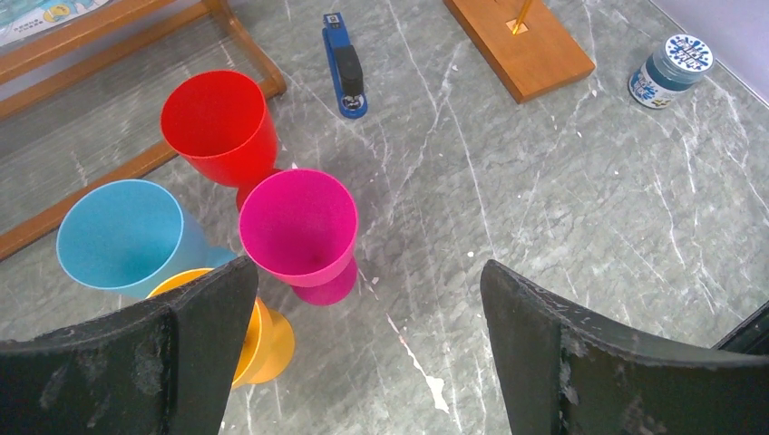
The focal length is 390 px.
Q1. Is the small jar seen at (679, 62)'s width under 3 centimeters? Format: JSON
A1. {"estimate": false}

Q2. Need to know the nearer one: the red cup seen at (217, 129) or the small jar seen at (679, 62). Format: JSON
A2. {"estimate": "red cup"}

